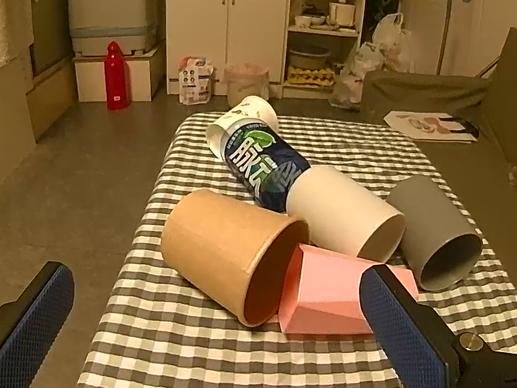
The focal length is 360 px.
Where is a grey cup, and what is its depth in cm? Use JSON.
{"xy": [432, 228], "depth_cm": 26.6}
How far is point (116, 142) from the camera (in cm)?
163.2
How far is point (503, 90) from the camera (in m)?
0.977
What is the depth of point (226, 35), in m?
1.988
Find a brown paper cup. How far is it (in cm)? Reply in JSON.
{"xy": [233, 249], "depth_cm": 22.7}
